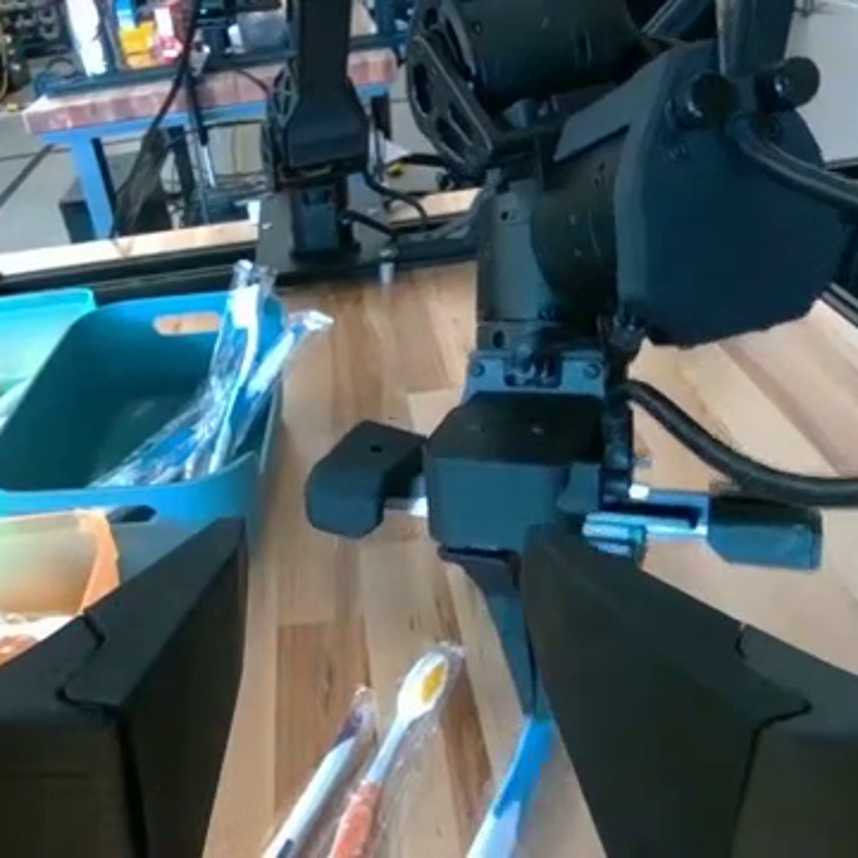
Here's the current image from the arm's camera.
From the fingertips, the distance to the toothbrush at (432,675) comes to 24.5 cm.
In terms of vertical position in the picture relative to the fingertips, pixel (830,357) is further up.
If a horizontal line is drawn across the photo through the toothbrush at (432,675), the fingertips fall above it.
